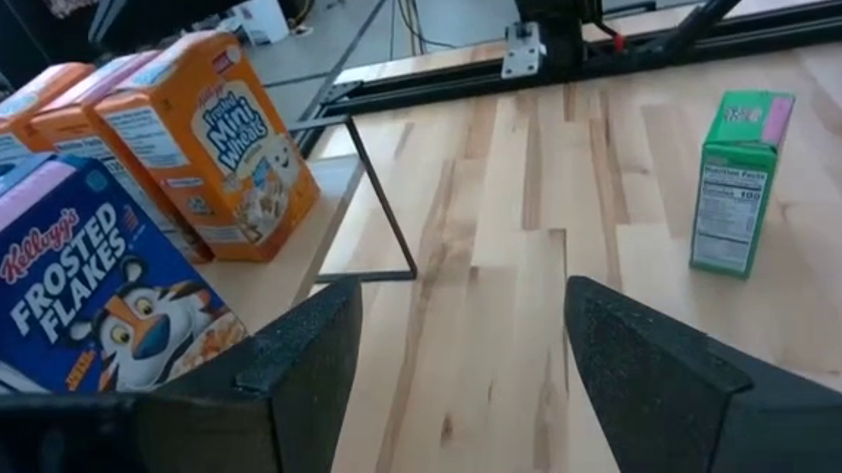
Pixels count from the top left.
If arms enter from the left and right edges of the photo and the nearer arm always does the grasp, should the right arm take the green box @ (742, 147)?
yes
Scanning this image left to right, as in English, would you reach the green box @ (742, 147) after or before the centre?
after
